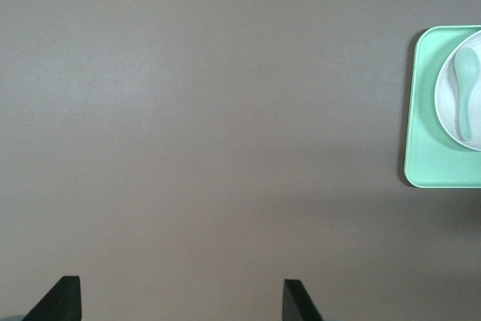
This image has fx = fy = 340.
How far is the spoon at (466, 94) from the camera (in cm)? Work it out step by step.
Real size ~ 14.6 cm
Edge pixels: (466, 48), (466, 140)
Size in pixels = 140 - 48 = 92 px
Depth = focal length * real size / size in pixels = 340 * 14.6 / 92 = 54.0 cm
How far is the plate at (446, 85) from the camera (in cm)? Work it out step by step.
Real size ~ 15.7 cm
Edge pixels: (459, 44), (459, 143)
Size in pixels = 143 - 44 = 99 px
Depth = focal length * real size / size in pixels = 340 * 15.7 / 99 = 53.9 cm
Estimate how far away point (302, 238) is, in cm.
62.4
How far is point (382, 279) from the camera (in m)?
0.628
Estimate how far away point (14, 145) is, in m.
0.620
